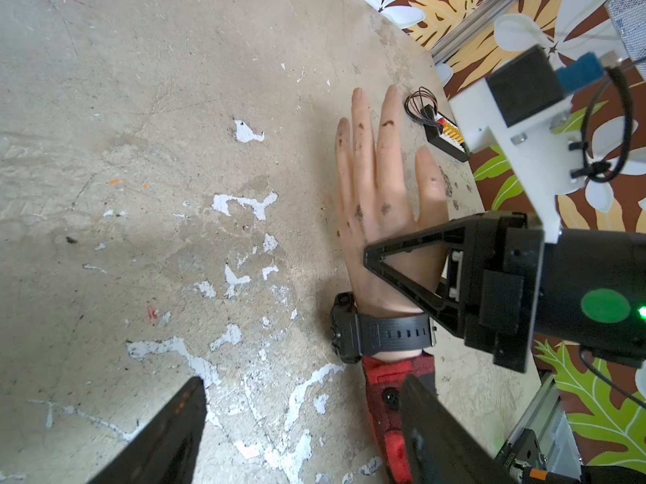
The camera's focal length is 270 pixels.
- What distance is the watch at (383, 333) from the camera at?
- approx. 20.2 cm
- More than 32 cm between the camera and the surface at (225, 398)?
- no
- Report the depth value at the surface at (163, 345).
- approx. 16.0 cm
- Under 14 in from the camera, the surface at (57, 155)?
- yes
